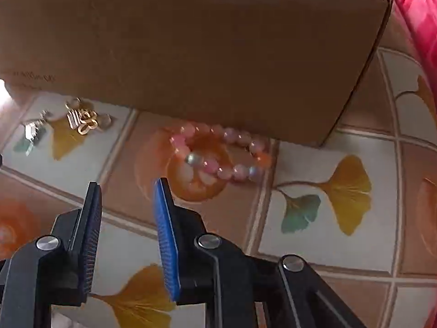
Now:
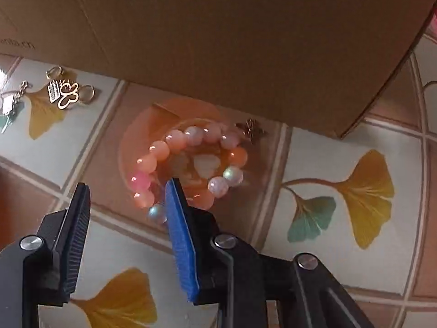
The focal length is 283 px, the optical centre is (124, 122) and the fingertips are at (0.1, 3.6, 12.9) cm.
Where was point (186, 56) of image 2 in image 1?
[187, 87]
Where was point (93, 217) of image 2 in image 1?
[114, 222]
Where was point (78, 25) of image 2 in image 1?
[96, 63]
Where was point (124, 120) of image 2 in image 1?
[138, 142]
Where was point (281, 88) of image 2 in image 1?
[264, 108]
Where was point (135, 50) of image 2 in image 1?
[145, 83]
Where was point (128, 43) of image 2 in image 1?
[139, 78]
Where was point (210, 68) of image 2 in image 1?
[206, 96]
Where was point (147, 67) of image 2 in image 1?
[156, 98]
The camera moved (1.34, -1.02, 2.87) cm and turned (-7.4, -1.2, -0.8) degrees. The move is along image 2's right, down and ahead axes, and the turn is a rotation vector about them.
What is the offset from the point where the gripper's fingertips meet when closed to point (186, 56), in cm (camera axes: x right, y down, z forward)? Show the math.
Same point in image 1: (187, 87)
Lens distortion: too large to triangulate
Depth ≈ 12.6 cm
Right of the camera ≈ 2.9 cm
Down from the camera ≈ -3.0 cm
From the fingertips = (right, down, depth) − fingertips = (2.9, -3.0, 12.6) − (0.1, 3.6, 12.9) = (2.8, -6.6, -0.3) cm
Would the fingertips close on that exact spot? no
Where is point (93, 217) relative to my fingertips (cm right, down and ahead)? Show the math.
Same point in image 1: (114, 222)
Lens distortion: small
Without the rotation = (114, 222) rotated by (7.4, 1.2, 0.8) degrees = (119, 182)
Shift in y = 182 − 217 = -35 px
Pixels from centre = 182 − 122 = 60 px
Depth = (focal length × move down − pixels from centre × move ahead) ÷ shift = (283 × (-1.02) − 60 × 2.87) ÷ (-35) = (-288.66 − 172.2) ÷ (-35) = -460.86 ÷ (-35) = 13.2 cm
Right of the camera ≈ -1.5 cm
Down from the camera ≈ 4.7 cm
From the fingertips = (right, down, depth) − fingertips = (-1.5, 4.7, 13.2) − (0.1, 3.6, 12.9) = (-1.6, 1.1, 0.3) cm
Would the fingertips close on that exact spot? maybe
